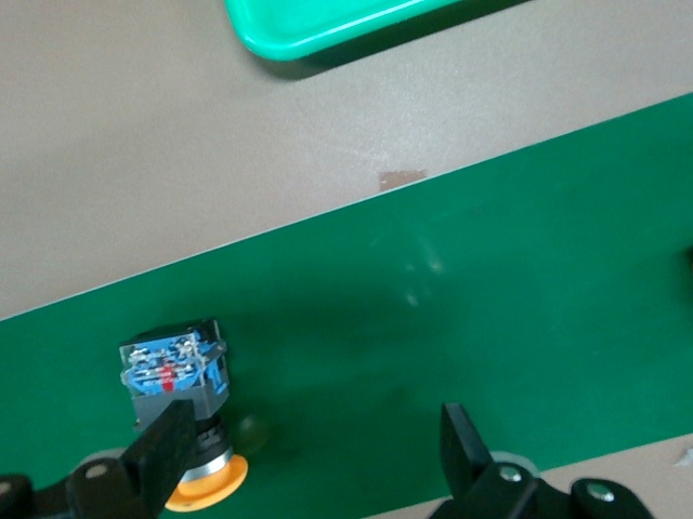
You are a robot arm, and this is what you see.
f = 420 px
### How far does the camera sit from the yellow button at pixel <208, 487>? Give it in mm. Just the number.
172

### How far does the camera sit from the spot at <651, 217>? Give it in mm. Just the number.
183

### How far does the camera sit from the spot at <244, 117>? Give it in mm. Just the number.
256

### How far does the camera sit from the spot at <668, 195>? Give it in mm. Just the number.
182

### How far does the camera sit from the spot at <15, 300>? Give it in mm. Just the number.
279

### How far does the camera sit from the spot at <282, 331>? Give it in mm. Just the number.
197

